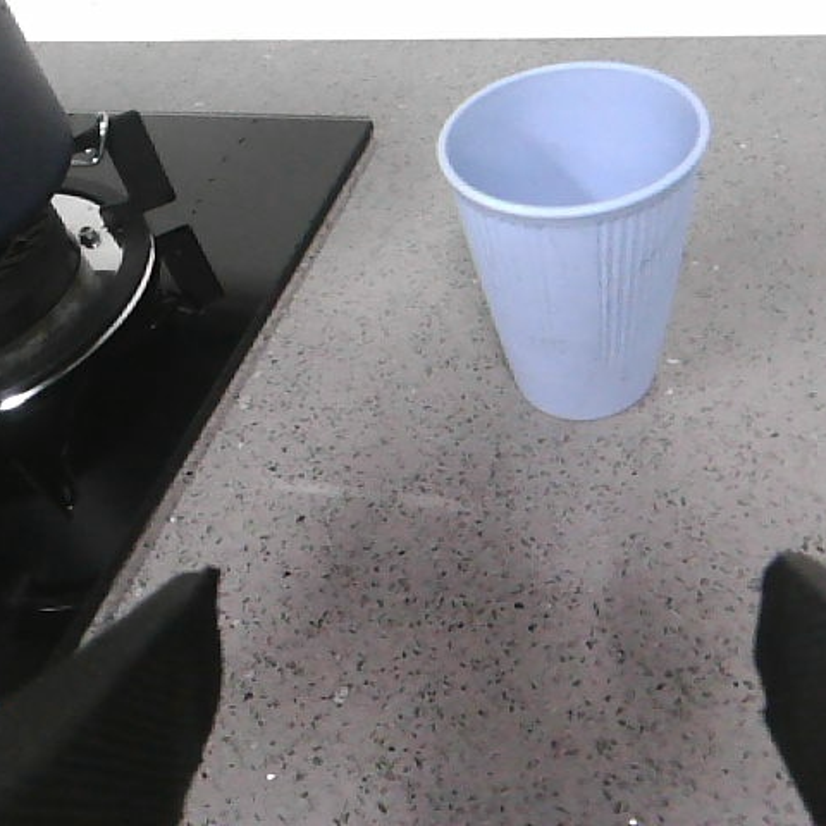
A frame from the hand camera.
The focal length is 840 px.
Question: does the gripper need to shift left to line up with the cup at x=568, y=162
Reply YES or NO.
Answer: NO

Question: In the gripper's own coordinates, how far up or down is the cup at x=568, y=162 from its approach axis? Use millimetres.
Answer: 43 mm up

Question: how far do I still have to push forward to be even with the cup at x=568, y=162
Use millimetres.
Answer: 214 mm

